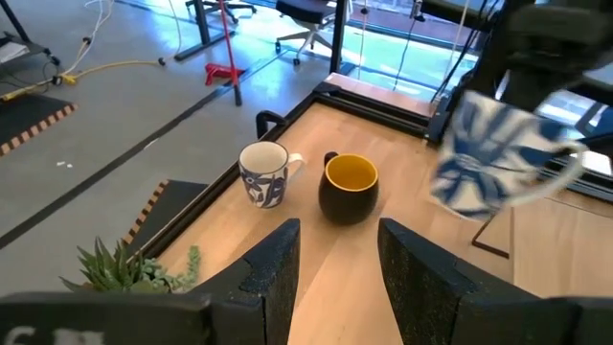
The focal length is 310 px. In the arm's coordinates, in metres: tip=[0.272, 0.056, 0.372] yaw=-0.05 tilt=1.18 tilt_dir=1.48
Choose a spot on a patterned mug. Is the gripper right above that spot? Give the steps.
Patterned mug: pixel (265, 172)
Spot straight below the gripper: below the image
Gap right in the image: about -0.064 m
Gap up in the image: about 0.332 m
Image right, in the arm's axes = (cos(yaw), sin(yaw)) = (cos(-0.05), sin(-0.05)) = (0.999, -0.050)
Image up, in the arm's axes = (-sin(yaw), cos(yaw)) = (0.050, 0.999)
Move = gap right * image right + gap up * image up = -0.064 * (0.999, -0.050) + 0.332 * (0.050, 0.999) = (-0.047, 0.335) m
Goal = tip + move = (0.272, 0.056) + (-0.047, 0.335) = (0.225, 0.391) m
Distance to move = sqrt((-0.047)^2 + 0.335^2) = 0.338 m
Lined up (within 0.02 m)? 0.338 >= 0.02, so no
